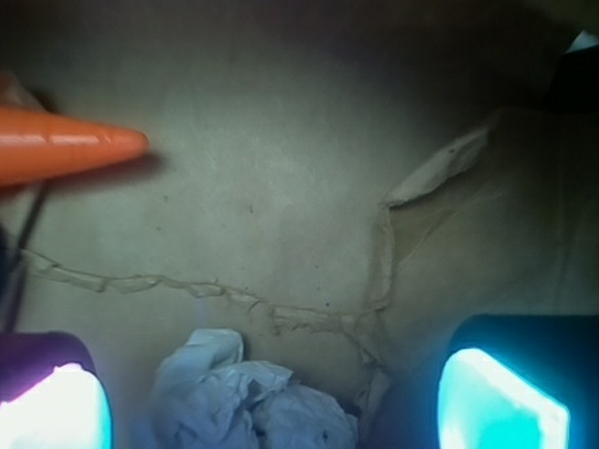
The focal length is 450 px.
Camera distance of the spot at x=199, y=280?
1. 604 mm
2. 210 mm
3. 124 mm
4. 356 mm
3. 124 mm
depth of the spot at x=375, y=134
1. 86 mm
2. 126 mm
2. 126 mm
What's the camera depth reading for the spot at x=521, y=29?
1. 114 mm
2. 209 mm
1. 114 mm
